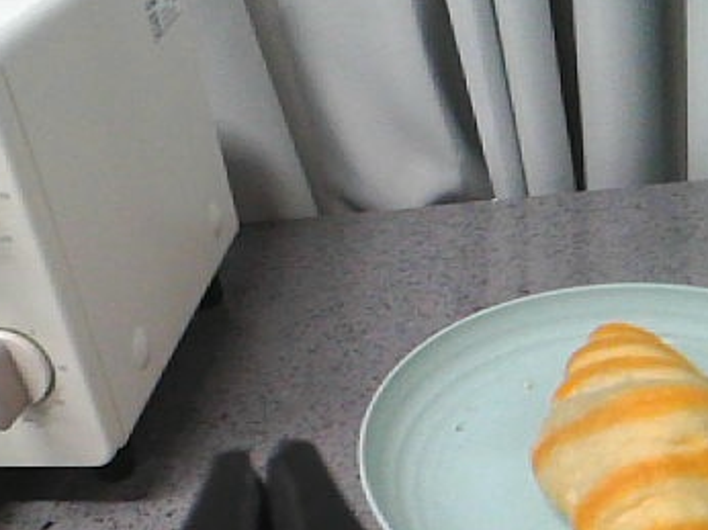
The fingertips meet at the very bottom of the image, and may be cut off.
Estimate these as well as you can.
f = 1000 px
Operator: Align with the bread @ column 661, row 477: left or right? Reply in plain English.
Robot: Horizontally, the bread @ column 661, row 477 is offset from the gripper to the right.
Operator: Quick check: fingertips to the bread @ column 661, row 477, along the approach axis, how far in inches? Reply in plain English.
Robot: Projected onto the approach axis, the distance from the fingertips to the bread @ column 661, row 477 comes to 7.0 inches.
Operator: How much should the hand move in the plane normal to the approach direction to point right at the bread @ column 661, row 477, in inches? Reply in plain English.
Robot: The alignment correction needed for the bread @ column 661, row 477 in the gripper's frame is 5.0 inches to the right and 4.4 inches down.
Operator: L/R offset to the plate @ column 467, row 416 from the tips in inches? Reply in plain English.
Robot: Lining my fingers up with the plate @ column 467, row 416 takes a sideways move of 3.5 inches to the right.
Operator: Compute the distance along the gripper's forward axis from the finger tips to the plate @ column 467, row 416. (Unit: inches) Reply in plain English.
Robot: The gripper's remaining advance to be level with the plate @ column 467, row 416 is 11.1 inches.
